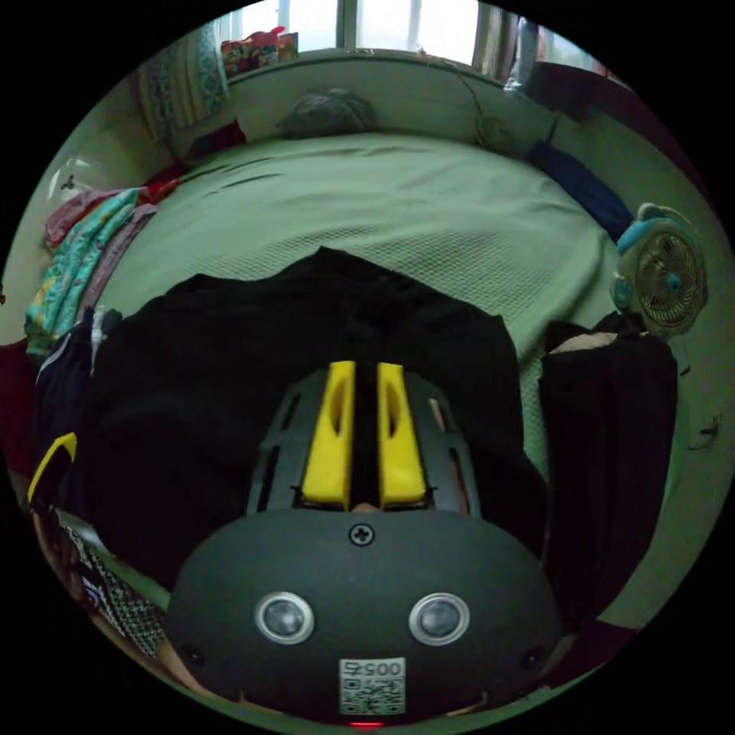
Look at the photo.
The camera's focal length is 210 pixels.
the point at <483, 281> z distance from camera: 23.0 cm
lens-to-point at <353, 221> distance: 26.5 cm
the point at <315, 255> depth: 22.1 cm
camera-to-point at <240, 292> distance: 21.1 cm
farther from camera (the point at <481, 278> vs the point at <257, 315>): the point at <481, 278>
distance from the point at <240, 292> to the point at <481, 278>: 29.1 cm
